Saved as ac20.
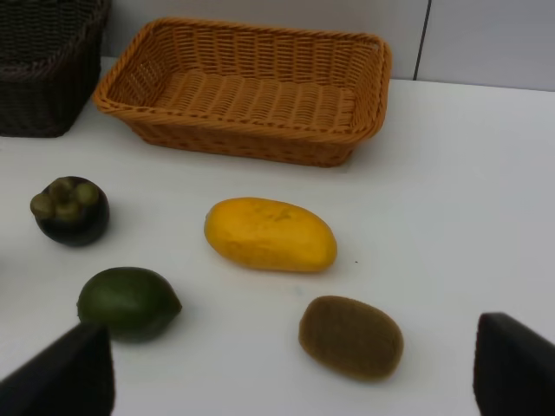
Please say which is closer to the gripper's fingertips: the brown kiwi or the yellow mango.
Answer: The brown kiwi.
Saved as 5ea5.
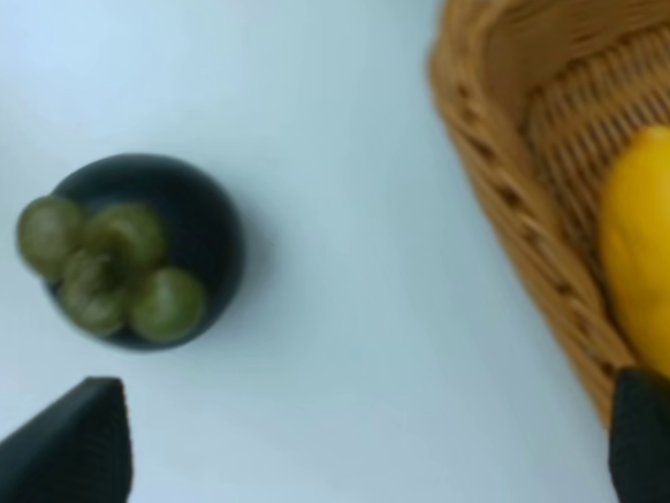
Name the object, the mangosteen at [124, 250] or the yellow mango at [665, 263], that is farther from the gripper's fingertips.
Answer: The yellow mango.
